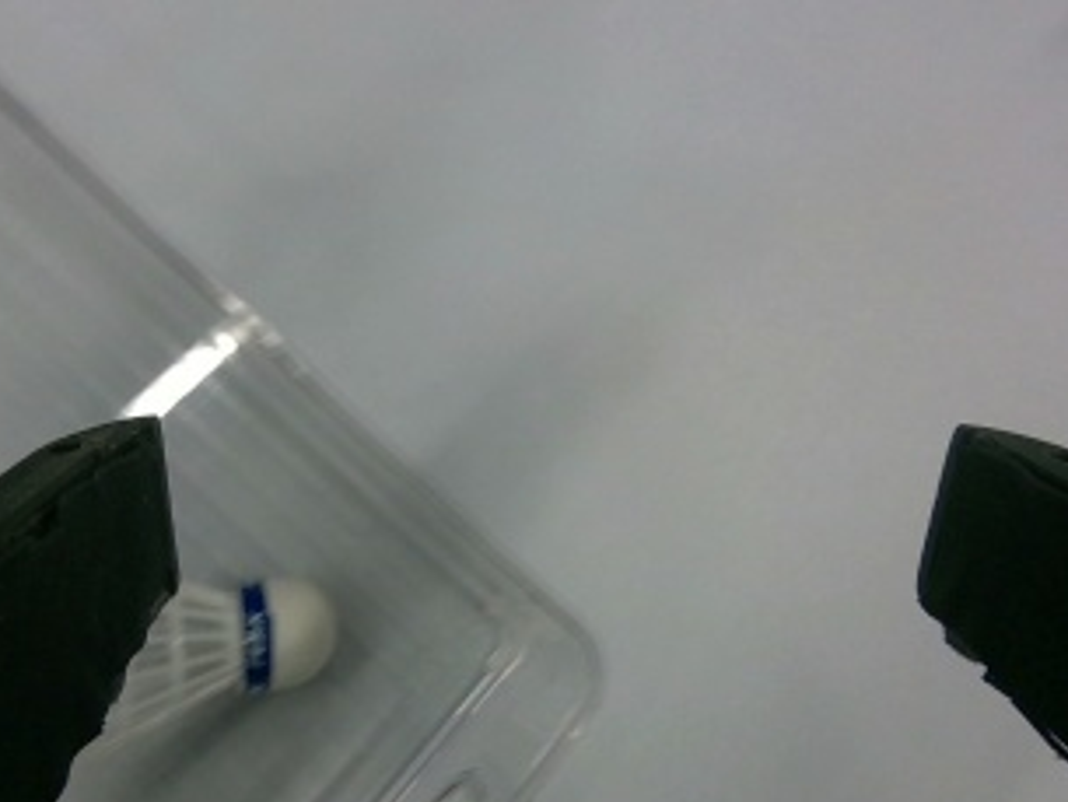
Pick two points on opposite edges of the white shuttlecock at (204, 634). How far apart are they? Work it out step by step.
True span ≈ 2.9 cm
Edge pixels: (188, 581), (222, 692)
Span in the image = √((222 - 188)² + (692 - 581)²) = 116 px
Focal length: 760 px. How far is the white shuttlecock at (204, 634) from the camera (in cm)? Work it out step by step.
Distance from the camera = focal length × true span / span in the image = 760 × 2.9 / 116 = 19.0 cm
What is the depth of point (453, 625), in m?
0.203
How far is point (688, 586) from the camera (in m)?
0.213
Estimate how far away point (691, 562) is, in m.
0.215
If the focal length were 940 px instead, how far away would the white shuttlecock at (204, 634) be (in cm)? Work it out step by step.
Distance from the camera = focal length × true span / span in the image = 940 × 2.9 / 116 = 23.5 cm
